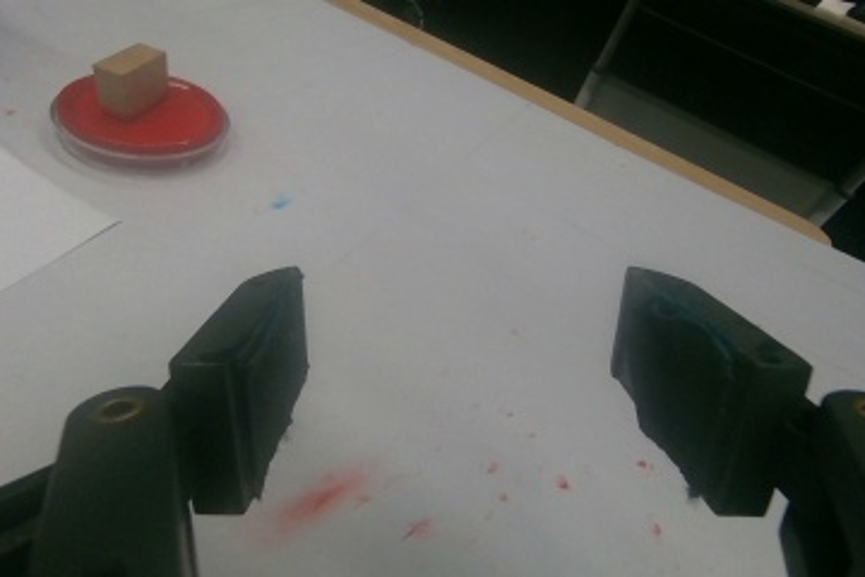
est. length of the small wooden block @ (133, 78): 36mm
the round red ink dish @ (174, 135) camera range: 253mm
the small wooden block @ (133, 78) distance from viewpoint: 240mm
